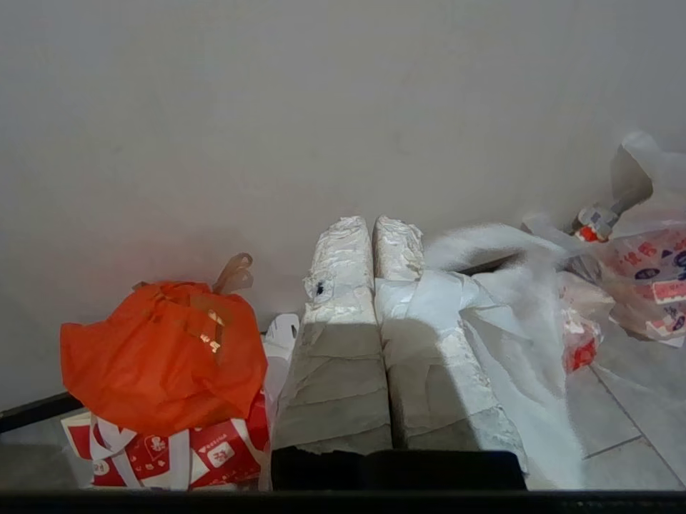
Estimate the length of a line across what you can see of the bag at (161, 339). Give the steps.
Physical size ~ 19.7 cm
Edges: (149, 284), (183, 430)
Apparent size = sqrt((183 - 149)**2 + (430 - 284)**2) = 150 px
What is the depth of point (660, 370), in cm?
80.4
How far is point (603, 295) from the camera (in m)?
0.786
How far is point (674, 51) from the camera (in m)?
0.676
